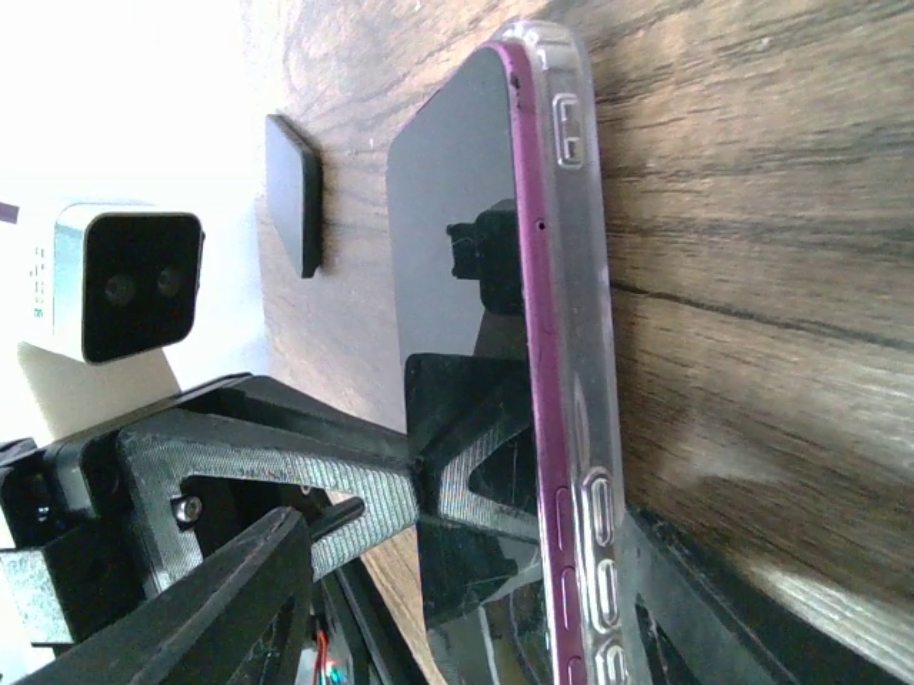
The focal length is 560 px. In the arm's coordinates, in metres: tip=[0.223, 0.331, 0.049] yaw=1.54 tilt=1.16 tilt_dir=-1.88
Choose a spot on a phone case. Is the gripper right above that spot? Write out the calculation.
Phone case: pixel (563, 82)
Where the gripper would land: (522, 529)
Offset right in the picture ≈ -0.003 m
Offset up in the picture ≈ 0.077 m
Picture right, in the arm's axes = (cos(yaw), sin(yaw)) = (cos(1.54), sin(1.54)) = (0.031, 1.000)
Picture up, in the arm's axes = (-sin(yaw), cos(yaw)) = (-1.000, 0.031)
Move = offset right × picture right + offset up × picture up = -0.003 × (0.031, 1.000) + 0.077 × (-1.000, 0.031) = (-0.077, -0.001) m
New position = tip + move = (0.223, 0.331) + (-0.077, -0.001) = (0.146, 0.330) m
Distance to move = √((-0.077)² + (-0.001)²) = 0.077 m
Lined up (within 0.02 m)? 0.077 ≥ 0.02, so no
